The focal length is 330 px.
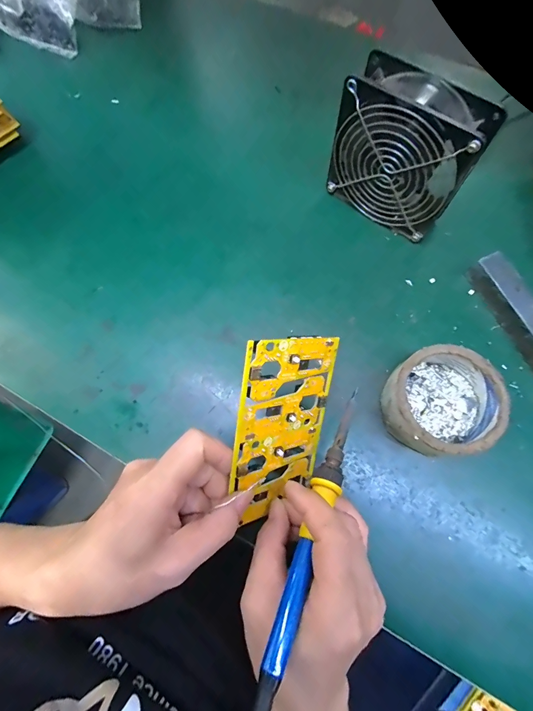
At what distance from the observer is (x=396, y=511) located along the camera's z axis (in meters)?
0.279

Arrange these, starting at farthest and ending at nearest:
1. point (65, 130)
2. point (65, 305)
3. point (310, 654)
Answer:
1. point (65, 130)
2. point (65, 305)
3. point (310, 654)

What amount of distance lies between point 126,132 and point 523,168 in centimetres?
47.0

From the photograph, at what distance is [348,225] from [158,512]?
0.319m

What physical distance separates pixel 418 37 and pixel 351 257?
168.7 centimetres

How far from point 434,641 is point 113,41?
731mm

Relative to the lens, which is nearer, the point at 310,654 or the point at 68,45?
the point at 310,654

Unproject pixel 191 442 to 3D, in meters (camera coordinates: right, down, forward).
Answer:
(-0.045, 0.053, 0.202)

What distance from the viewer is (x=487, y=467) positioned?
0.284 m

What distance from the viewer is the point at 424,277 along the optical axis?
0.338 meters

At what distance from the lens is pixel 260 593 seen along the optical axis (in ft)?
0.689

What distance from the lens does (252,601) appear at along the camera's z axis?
0.686 ft

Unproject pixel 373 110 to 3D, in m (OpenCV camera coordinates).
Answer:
(0.085, -0.195, 0.266)

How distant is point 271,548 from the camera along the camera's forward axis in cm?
22.3

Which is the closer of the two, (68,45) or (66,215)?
(66,215)

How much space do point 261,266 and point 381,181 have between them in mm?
138

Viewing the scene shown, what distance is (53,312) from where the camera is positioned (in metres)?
0.344

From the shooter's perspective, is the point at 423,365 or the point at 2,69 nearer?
the point at 423,365

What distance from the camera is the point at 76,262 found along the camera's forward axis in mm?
353

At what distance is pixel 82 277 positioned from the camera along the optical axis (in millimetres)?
350

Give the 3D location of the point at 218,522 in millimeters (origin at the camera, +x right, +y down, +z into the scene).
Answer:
(-31, 106, 212)

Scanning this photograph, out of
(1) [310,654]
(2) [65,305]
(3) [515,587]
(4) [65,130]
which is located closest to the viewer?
(1) [310,654]

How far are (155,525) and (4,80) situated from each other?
59.1 centimetres
